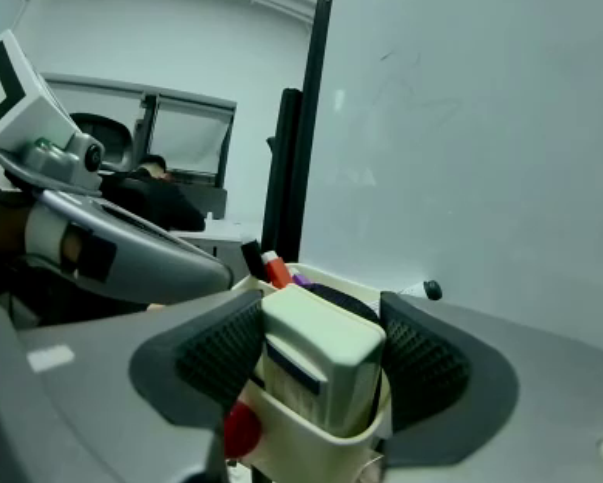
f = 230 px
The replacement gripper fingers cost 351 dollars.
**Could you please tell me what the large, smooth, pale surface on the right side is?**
A whiteboard.

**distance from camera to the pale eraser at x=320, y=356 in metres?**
Approximately 0.10 meters.

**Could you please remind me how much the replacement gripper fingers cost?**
351 dollars.

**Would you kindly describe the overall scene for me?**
This is an indoor room seen from close behind a gripper with two dark, textured fingers, which are around a pale block-shaped item at a cream container holding markers. A large whiteboard fills the right side. On the left, a person in dark clothing is in the background near a window, with part of some grey and white equipment closer to the camera.

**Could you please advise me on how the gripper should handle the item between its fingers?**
Hold it firmly by its sides and lift it slowly straight up so it doesn't catch on the things around it.

